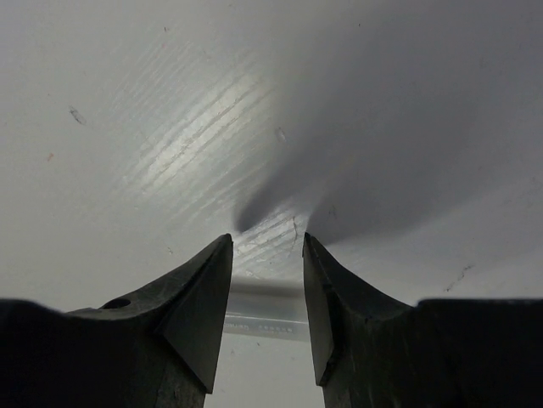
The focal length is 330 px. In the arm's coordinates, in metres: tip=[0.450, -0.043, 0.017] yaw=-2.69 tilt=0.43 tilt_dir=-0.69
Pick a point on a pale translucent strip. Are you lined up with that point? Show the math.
Pale translucent strip: at (261, 314)
Going straight down, the gripper lands at: (269, 236)
Offset right in the picture ≈ -0.006 m
Offset up in the picture ≈ -0.052 m
Picture right, in the arm's axes = (cos(yaw), sin(yaw)) = (cos(-2.69), sin(-2.69)) = (-0.900, -0.436)
Picture up, in the arm's axes = (-sin(yaw), cos(yaw)) = (0.436, -0.900)
Move = offset right · picture right + offset up · picture up = -0.006 · (-0.900, -0.436) + (-0.052) · (0.436, -0.900) = (-0.017, 0.049) m
Target = tip + move = (0.450, -0.043) + (-0.017, 0.049) = (0.433, 0.006) m
Length of the move = √((-0.017)² + 0.049²) = 0.052 m
Lined up (within 0.02 m)? 0.052 ≥ 0.02, so no
